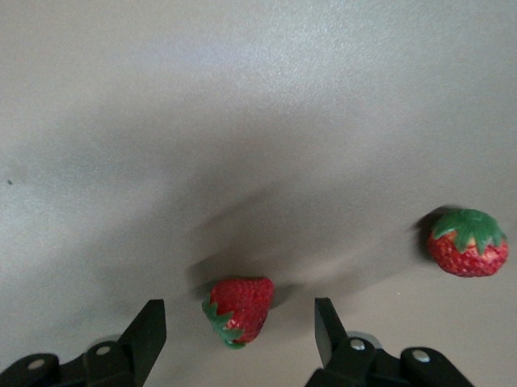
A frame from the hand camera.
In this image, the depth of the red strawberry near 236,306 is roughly 15cm.
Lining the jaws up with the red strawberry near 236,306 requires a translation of 0cm to the left and 1cm up.
